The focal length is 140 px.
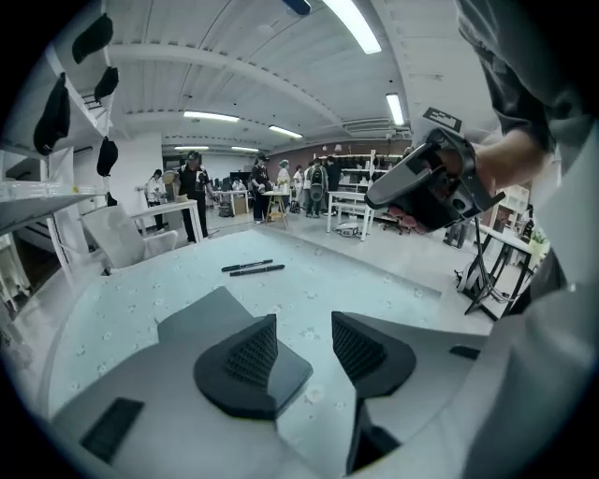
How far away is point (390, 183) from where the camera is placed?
136 millimetres

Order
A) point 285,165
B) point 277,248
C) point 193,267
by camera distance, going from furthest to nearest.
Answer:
point 285,165 → point 277,248 → point 193,267

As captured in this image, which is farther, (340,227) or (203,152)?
(203,152)

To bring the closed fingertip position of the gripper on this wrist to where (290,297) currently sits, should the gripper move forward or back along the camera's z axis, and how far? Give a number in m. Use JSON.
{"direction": "forward", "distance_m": 0.160}

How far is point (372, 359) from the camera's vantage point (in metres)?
0.053

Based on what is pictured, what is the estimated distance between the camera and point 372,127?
299.3cm

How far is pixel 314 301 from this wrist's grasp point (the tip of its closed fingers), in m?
0.164

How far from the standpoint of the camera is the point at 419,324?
0.187m

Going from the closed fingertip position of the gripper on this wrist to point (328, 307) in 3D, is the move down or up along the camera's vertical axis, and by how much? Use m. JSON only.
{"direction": "down", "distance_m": 0.070}

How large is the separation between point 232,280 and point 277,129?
4442 mm

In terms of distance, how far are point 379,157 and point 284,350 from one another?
4.405 meters

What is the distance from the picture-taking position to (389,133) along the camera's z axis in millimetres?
2890

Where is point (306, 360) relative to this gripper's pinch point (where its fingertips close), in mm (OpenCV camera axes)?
(-3, 102, 41)

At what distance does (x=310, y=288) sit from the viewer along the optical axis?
0.297m

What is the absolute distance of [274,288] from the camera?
0.294 meters

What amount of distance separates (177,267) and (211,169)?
6174mm

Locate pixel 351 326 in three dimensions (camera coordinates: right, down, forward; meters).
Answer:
(0.028, 0.049, 0.072)

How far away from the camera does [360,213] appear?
396.2 cm

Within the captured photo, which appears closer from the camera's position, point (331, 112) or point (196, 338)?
point (196, 338)

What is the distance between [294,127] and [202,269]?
513.1cm

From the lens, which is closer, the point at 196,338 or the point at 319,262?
the point at 196,338

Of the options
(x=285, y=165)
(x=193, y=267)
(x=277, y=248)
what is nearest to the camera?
(x=193, y=267)

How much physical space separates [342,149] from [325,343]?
5044 millimetres

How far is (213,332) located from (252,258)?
25.4cm

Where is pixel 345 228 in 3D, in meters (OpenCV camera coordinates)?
(0.810, -0.247, 2.586)

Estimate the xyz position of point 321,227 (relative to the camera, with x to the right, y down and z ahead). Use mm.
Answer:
(416, -315, 3124)

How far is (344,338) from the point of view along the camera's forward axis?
0.253 ft
